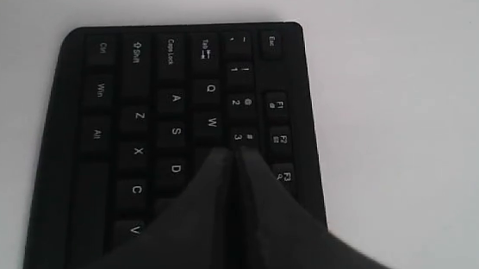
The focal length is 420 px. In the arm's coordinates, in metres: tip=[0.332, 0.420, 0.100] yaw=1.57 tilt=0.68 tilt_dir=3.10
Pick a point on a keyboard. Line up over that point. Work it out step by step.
Keyboard: at (145, 98)
Where the gripper would land: (218, 213)
Error right in the image ≈ -0.040 m
Error up in the image ≈ 0.057 m
Image right, in the arm's axes = (cos(yaw), sin(yaw)) = (cos(1.57), sin(1.57)) = (0.001, 1.000)
Image up, in the arm's axes = (-sin(yaw), cos(yaw)) = (-1.000, 0.001)
Move = error right * image right + error up * image up = -0.040 * (0.001, 1.000) + 0.057 * (-1.000, 0.001) = (-0.057, -0.040) m
Goal = tip + move = (0.332, 0.420) + (-0.057, -0.040) = (0.275, 0.380) m
Length of the move = sqrt((-0.057)^2 + (-0.040)^2) = 0.070 m
Lined up to begin with (within 0.02 m)? 0.070 >= 0.02, so no
